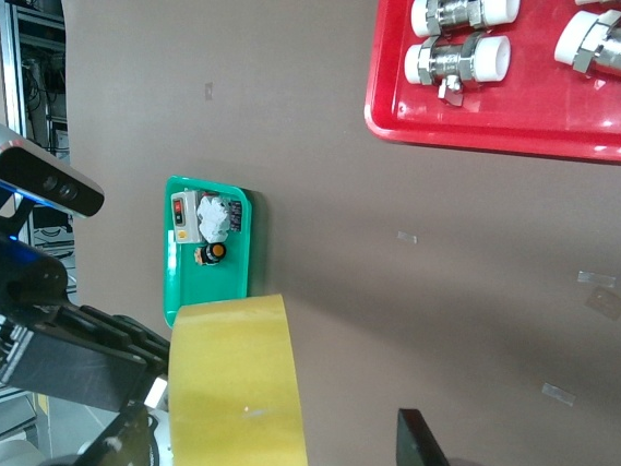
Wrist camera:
> What is the Euclidean distance from the gripper fingertips to the tape near (550, 390)?
[A] 41.1 cm
[B] 70.8 cm
[C] 122.0 cm
[A]
